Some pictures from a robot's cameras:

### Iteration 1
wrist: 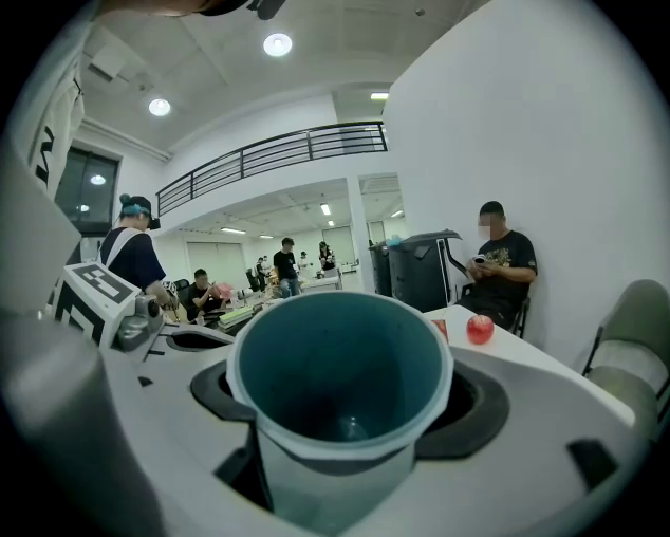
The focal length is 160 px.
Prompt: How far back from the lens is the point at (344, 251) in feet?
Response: 18.5

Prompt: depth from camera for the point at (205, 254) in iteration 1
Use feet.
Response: 16.0


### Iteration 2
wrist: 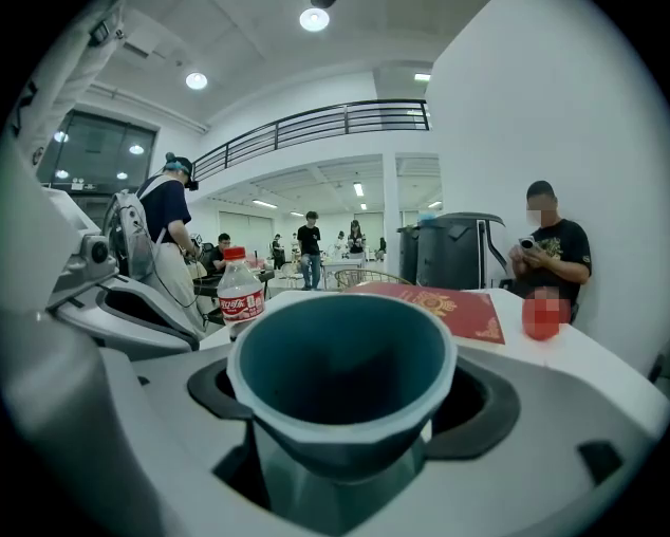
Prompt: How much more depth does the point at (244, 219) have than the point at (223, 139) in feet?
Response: 8.5

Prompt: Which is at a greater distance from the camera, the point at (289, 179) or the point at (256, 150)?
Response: point at (289, 179)

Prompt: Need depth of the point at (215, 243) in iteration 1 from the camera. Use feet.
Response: 17.1

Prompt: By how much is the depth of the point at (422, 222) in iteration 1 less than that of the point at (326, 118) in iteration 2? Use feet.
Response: 1.3

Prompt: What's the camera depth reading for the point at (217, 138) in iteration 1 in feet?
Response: 9.2

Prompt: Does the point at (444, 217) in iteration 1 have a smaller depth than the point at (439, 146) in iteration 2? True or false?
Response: True.

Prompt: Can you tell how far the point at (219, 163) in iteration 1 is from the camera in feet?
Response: 9.3

